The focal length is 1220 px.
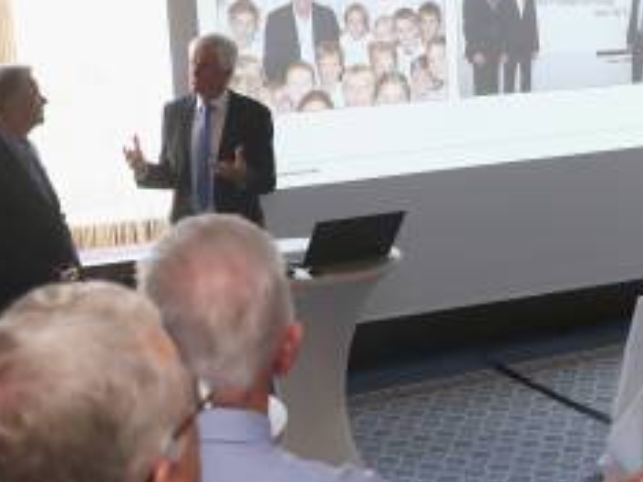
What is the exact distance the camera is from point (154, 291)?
1.75 m

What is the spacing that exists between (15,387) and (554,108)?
5387 millimetres

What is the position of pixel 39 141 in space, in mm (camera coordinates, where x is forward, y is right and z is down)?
(5608, -1199, -419)

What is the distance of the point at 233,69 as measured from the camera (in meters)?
4.98

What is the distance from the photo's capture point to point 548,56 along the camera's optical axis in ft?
20.0

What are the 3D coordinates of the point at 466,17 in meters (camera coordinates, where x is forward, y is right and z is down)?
(5.90, 0.70, -1.06)

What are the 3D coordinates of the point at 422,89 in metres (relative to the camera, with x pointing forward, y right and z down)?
(5.87, 0.49, -0.72)

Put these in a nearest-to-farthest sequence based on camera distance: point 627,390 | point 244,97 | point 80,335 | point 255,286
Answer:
point 80,335 → point 255,286 → point 627,390 → point 244,97

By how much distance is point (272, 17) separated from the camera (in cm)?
555

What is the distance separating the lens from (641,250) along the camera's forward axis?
6.52 meters

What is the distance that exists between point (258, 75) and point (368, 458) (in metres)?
1.78

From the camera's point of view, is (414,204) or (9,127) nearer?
(9,127)

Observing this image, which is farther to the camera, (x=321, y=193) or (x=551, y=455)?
(x=321, y=193)

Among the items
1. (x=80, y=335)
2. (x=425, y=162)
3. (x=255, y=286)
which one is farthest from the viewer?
(x=425, y=162)

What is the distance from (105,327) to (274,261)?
68cm

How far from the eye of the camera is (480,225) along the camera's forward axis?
6135mm

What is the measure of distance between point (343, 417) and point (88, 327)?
11.0 feet

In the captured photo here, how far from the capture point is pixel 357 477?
1582 millimetres

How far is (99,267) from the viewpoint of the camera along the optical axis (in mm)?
5523

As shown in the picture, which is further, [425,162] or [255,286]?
[425,162]

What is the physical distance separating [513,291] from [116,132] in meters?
2.10

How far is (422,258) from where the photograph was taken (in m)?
6.03

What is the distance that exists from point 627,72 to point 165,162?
2671mm
